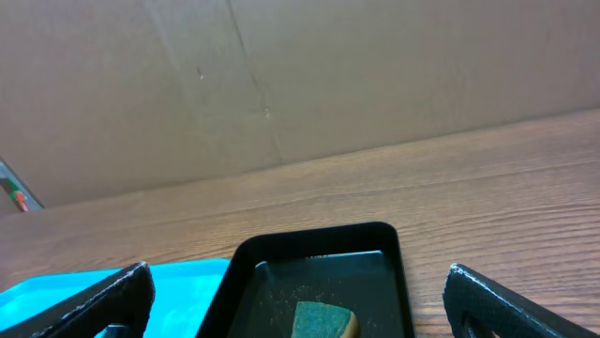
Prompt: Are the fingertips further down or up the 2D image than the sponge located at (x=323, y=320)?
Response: Up

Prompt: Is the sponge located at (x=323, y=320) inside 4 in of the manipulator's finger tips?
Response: No

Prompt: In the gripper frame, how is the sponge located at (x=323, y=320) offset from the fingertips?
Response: Right: 0.9 in / down: 6.1 in / forward: 4.3 in

